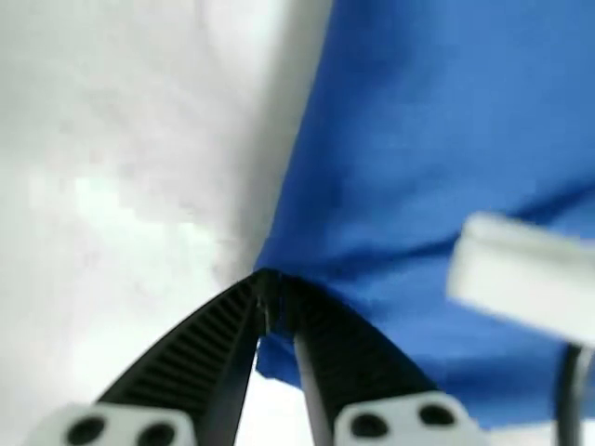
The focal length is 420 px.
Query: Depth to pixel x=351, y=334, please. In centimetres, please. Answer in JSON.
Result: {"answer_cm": 10.1}
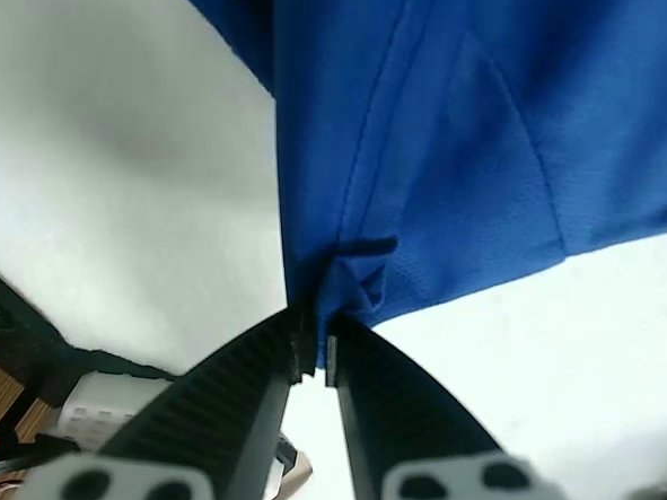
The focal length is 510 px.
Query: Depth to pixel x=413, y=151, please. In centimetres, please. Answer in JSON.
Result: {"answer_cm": 13.1}
